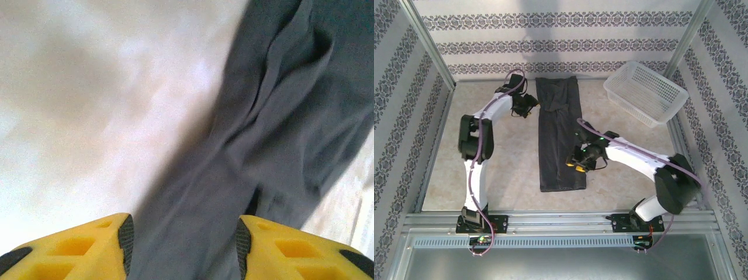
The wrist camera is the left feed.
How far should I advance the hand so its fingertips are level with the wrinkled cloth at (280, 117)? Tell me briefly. The approach depth from the fingertips to the wrinkled cloth at (280, 117) is about 11.1 centimetres.
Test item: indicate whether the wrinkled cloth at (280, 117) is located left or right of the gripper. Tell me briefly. From the hand's current position, the wrinkled cloth at (280, 117) is to the right.
